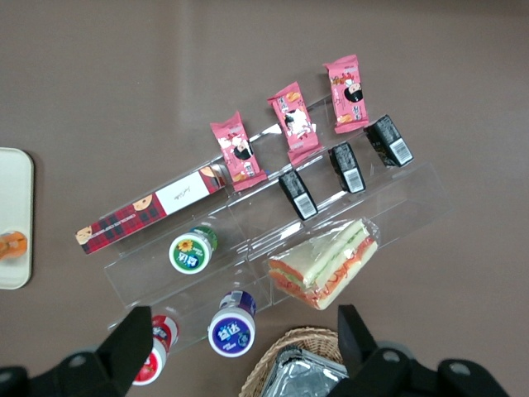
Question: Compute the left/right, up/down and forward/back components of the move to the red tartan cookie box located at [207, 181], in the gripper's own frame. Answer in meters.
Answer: left 0.084; up 0.037; forward 0.333

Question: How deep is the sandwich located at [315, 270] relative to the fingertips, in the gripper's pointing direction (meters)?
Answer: 0.193

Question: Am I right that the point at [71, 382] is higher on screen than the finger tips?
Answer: No.

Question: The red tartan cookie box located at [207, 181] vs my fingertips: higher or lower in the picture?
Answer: Higher.

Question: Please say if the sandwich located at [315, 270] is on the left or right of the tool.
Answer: right

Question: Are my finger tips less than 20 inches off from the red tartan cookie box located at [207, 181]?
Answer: Yes.

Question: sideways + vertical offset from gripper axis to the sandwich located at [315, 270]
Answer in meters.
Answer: right 0.061; down 0.051

